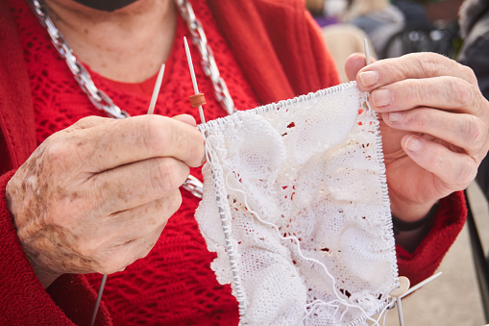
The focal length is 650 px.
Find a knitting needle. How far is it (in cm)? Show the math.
Position in the image: (193, 77)
Edge pixels: (184, 37), (203, 122)
Size in the image = √((203 − 184)² + (122 − 37)²) = 87 px
True size ≈ 5.2 cm
Depth = focal length × true size ÷ size in the image = 650 × 5.2 ÷ 87 = 38.9 cm
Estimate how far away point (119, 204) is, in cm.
35.1
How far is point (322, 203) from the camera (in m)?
0.466
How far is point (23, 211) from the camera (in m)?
0.378
